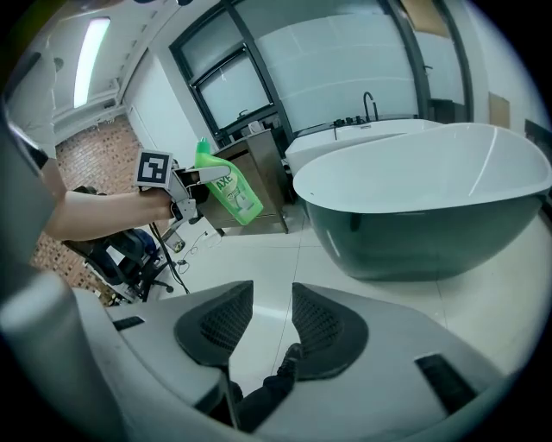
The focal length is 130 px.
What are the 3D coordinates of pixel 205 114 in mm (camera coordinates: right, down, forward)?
(-860, -1358, 1261)

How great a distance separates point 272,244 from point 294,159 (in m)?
0.632

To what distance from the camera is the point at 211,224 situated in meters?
1.233

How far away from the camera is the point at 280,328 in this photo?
539 millimetres

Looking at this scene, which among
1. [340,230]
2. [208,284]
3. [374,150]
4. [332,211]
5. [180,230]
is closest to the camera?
[332,211]

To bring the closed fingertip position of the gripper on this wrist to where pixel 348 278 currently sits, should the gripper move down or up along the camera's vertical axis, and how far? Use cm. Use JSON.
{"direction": "down", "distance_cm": 24.8}

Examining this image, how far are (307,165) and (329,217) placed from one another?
38.4 cm

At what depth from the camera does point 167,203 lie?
21.9 cm

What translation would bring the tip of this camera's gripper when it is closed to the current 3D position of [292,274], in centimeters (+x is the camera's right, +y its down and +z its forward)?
(12.2, 26.4, 64.5)

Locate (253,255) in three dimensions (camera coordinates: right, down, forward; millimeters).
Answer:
(-160, 260, 987)

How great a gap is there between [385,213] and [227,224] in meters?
1.145

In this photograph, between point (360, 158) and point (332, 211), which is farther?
point (360, 158)

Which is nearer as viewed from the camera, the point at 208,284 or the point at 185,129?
the point at 208,284

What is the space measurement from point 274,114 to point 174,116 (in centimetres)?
120.4

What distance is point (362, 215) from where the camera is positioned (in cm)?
26.4

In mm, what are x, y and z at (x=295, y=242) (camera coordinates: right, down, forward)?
(158, 150, 936)

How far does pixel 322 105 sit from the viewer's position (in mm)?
1026

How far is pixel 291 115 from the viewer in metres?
1.173

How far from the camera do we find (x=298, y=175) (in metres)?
0.549

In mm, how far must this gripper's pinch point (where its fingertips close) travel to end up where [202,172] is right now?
236

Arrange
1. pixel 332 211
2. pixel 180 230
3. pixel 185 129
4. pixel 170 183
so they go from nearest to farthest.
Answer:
pixel 170 183 → pixel 332 211 → pixel 185 129 → pixel 180 230

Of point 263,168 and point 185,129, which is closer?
point 263,168

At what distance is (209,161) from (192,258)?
4.349ft

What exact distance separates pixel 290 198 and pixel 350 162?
77.4cm

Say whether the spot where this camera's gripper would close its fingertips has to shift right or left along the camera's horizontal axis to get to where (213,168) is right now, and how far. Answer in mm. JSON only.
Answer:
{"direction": "left", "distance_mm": 116}

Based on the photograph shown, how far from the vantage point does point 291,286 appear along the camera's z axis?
0.697 metres

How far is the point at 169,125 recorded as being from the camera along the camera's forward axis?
3.834 ft
